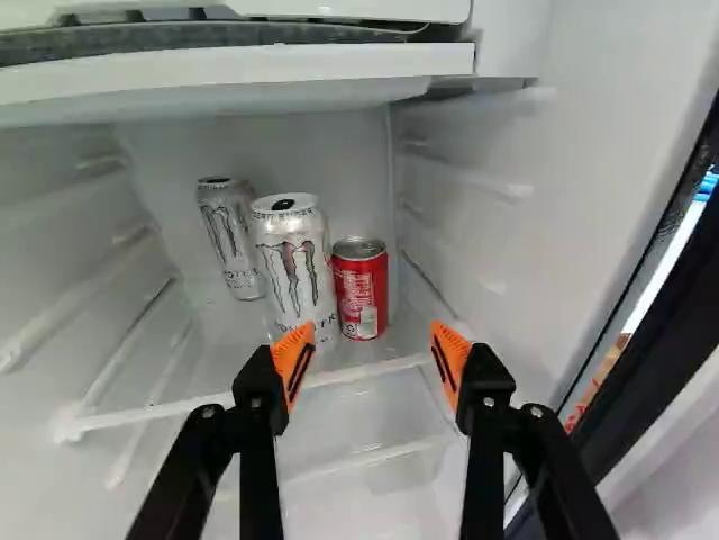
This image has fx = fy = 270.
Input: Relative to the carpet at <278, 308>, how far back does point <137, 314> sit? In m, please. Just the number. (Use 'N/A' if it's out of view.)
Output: N/A
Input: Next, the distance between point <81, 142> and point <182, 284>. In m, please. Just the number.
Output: 0.226
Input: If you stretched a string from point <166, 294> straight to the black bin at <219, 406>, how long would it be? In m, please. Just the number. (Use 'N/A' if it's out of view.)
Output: N/A
